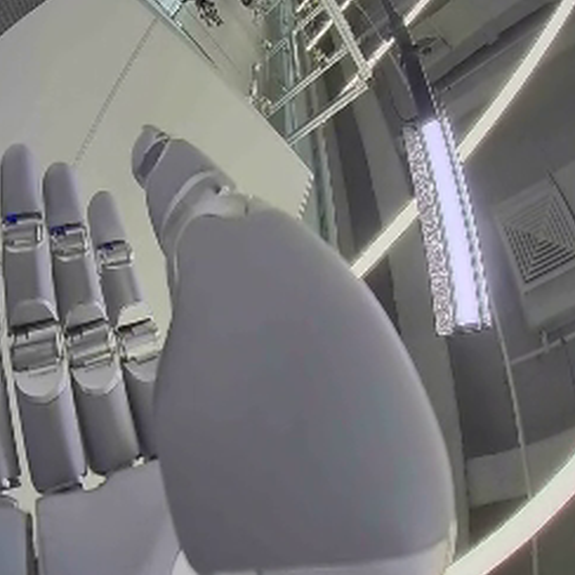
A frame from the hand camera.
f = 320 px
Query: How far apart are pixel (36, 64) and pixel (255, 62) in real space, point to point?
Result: ~3.167 m
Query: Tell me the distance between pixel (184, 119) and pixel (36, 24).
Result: ~0.696 m
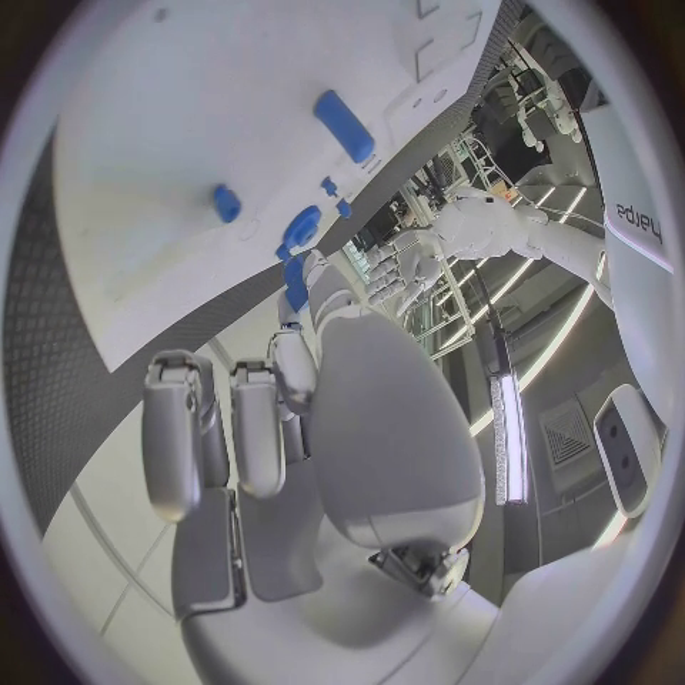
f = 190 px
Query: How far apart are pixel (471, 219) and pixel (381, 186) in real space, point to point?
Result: ~0.250 m
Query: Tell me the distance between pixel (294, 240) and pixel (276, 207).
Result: ~0.079 m
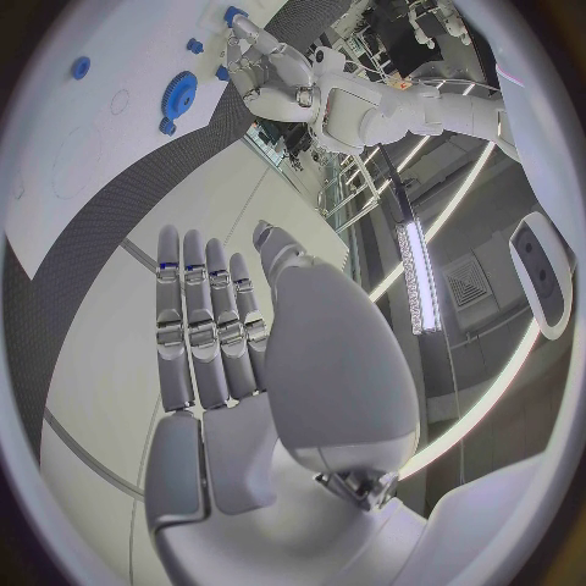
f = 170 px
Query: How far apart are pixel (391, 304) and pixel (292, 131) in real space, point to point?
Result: ~2.296 m
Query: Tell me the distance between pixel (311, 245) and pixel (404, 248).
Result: ~0.912 m
